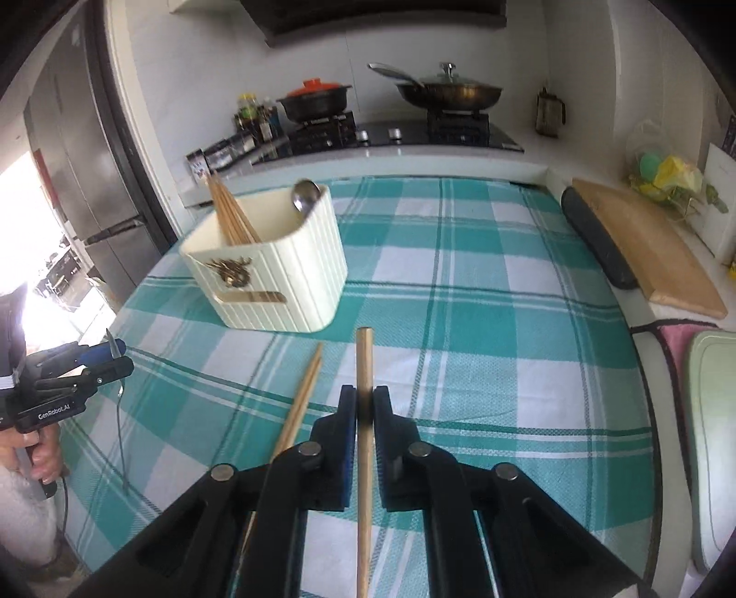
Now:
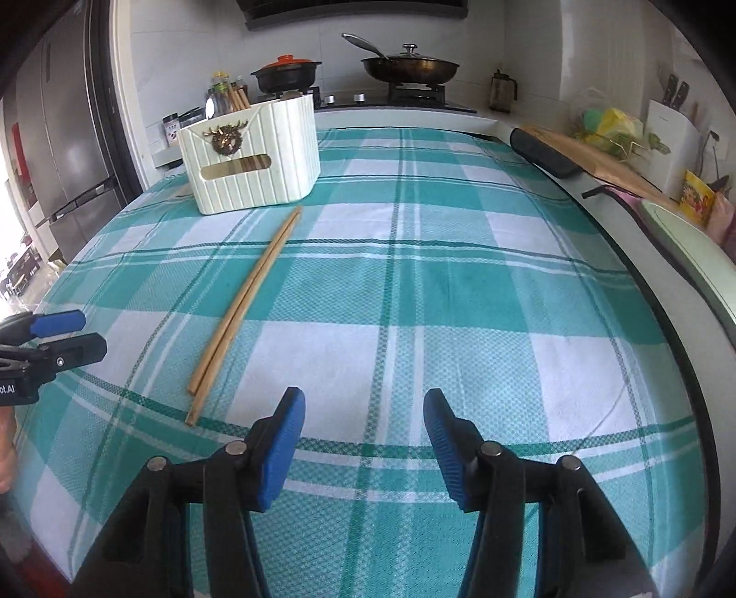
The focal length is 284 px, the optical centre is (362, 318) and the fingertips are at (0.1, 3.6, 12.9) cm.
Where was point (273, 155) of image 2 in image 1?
[286, 293]
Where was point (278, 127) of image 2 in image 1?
[287, 267]
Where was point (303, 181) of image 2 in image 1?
[324, 312]
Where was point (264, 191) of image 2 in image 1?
[284, 321]
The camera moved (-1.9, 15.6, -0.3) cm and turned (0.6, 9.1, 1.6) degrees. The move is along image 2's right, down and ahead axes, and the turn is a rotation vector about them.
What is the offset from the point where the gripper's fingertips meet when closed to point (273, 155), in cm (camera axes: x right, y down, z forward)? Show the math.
Match in image 1: (286, 293)
Lens distortion: too large to triangulate
Estimated depth ≈ 25.5 cm
Right of the camera ≈ -9.6 cm
Down from the camera ≈ -17.4 cm
Offset = (right, down, depth) − fingertips = (-9.6, -17.4, 25.5) − (0.1, 3.6, 12.9) = (-9.7, -21.0, 12.6) cm
Between the fingers? no
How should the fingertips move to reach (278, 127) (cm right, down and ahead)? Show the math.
Match in image 1: (287, 267)
Lens distortion: too large to triangulate
Estimated depth ≈ 23.3 cm
Right of the camera ≈ -8.6 cm
Down from the camera ≈ -19.6 cm
Offset = (right, down, depth) − fingertips = (-8.6, -19.6, 23.3) − (0.1, 3.6, 12.9) = (-8.7, -23.2, 10.4) cm
Between the fingers? no
